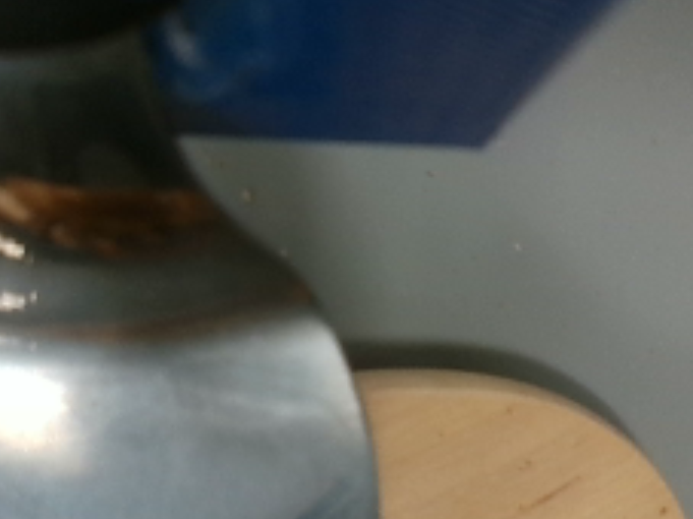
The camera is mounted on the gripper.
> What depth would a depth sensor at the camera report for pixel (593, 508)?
~5.7 in
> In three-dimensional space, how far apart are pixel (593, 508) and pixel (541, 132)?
~2.3 in
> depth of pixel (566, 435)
~5.5 in
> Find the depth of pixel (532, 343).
~6.1 in
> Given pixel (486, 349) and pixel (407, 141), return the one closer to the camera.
pixel (407, 141)
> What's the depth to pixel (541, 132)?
~5.8 in
